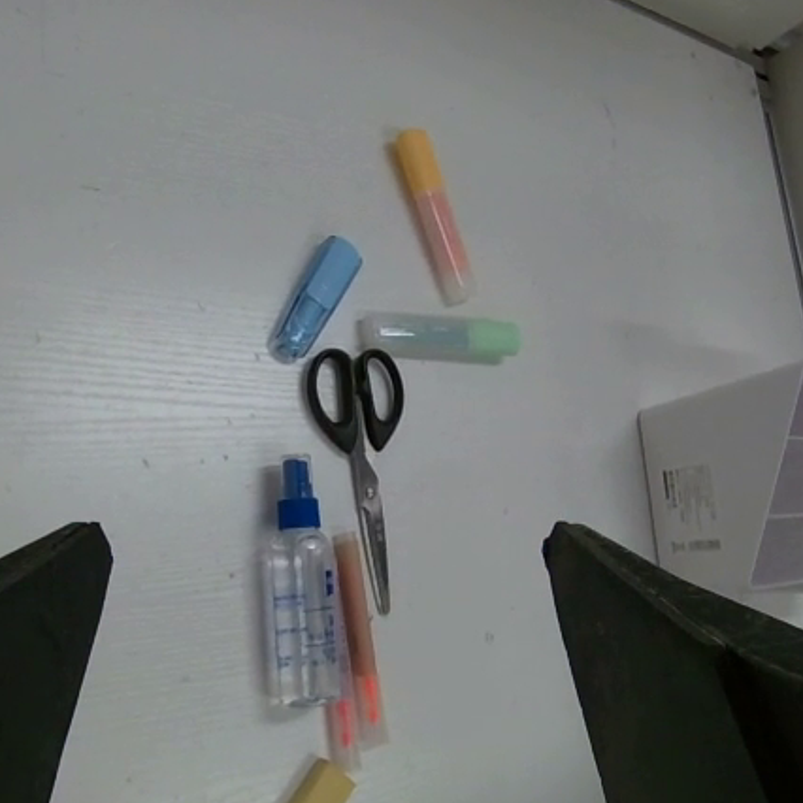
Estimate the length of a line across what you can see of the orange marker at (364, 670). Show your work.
Real size: about 11.9 cm
Endpoints: (347, 533), (374, 745)
Apparent size = sqrt((374 - 347)^2 + (745 - 533)^2) = 214 px
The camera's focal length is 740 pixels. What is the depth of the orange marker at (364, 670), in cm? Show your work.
Depth = focal length * real size / apparent size = 740 * 11.9 / 214 = 41.1 cm
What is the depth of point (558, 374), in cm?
54.1
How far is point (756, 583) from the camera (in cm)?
51.9
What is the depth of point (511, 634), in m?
0.477
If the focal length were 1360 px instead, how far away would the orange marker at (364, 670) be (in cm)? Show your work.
Depth = focal length * real size / apparent size = 1360 * 11.9 / 214 = 75.6 cm
